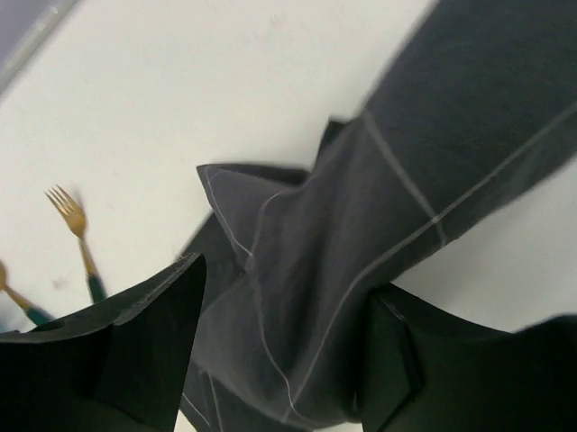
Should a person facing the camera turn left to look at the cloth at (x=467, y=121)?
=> Yes.
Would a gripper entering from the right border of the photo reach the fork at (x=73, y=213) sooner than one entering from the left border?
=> No.
